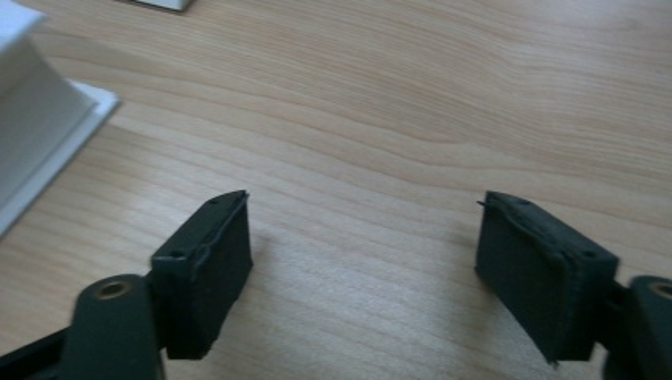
Operator: Give me the range from the camera to point (390,116). [mm]
Robot: approximately 132 mm
Operator: What is the Euclidean distance between point (365,173) and point (255,97)? [mm]
Robot: approximately 54 mm
Operator: Find the distance between the table located at (412,103) and the camera. [mm]
It may not be in the frame, in which case answer absent.
Robot: approximately 134 mm
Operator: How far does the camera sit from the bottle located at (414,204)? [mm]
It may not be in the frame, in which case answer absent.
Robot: absent
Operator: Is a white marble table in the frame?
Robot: no
